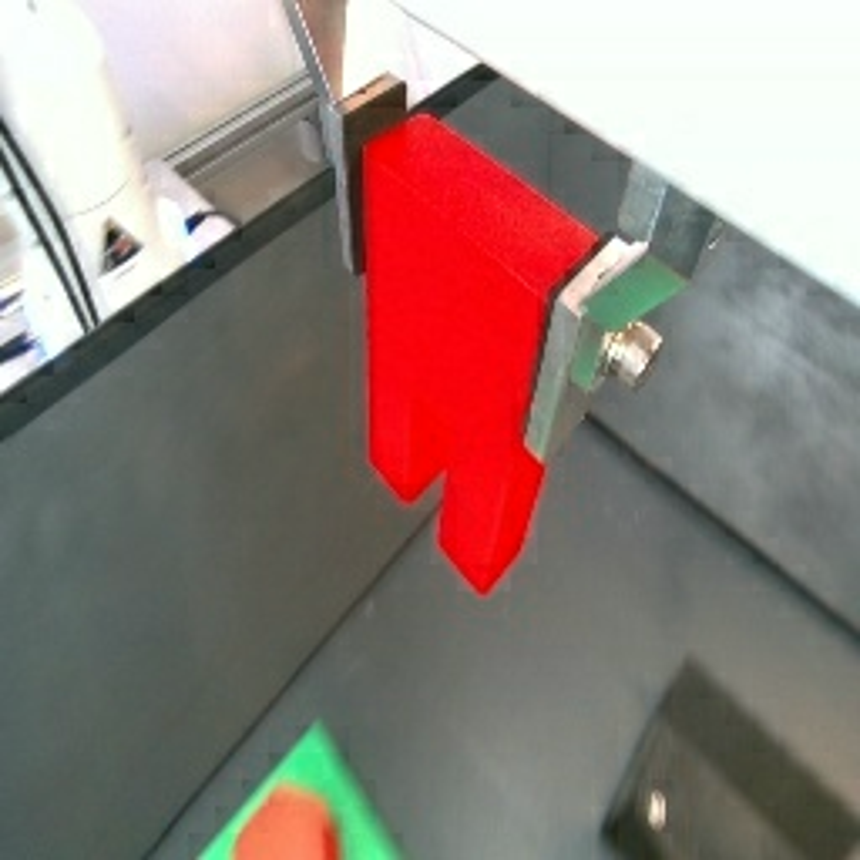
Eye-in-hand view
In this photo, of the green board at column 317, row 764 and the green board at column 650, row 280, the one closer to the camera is the green board at column 650, row 280.
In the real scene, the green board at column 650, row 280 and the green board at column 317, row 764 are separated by 30.7 centimeters, point to point.
